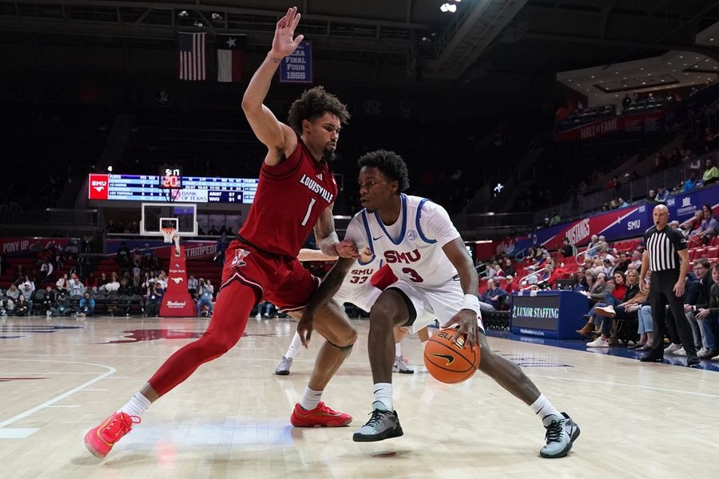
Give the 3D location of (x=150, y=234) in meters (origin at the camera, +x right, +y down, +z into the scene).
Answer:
(-6.79, -0.17, 21.34)

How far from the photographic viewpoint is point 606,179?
1017 inches

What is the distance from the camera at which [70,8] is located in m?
23.0

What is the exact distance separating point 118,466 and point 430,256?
6.46 feet

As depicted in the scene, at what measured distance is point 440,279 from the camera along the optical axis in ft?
12.8

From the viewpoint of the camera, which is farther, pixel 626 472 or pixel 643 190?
pixel 643 190

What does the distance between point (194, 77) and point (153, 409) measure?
57.8 ft

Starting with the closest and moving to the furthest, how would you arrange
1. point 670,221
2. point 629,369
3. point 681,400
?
point 681,400 → point 629,369 → point 670,221

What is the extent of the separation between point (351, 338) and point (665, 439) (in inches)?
72.6

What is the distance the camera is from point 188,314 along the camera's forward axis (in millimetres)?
20109

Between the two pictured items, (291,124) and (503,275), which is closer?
(291,124)

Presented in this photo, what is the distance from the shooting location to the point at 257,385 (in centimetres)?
587

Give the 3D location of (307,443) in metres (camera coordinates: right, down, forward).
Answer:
(-0.28, 1.10, 3.53)

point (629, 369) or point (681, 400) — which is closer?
point (681, 400)

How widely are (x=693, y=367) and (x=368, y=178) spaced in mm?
5417

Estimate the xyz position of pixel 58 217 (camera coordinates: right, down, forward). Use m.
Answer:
(-12.18, -0.89, 26.61)

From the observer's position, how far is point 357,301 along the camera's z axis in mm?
5742

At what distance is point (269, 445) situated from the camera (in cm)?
349

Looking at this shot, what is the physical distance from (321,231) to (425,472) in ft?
5.40

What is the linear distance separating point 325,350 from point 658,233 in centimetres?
511

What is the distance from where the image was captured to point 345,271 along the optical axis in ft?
12.5

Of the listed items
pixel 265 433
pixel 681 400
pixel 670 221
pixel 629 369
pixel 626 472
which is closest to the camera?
pixel 626 472

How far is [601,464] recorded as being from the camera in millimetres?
3068
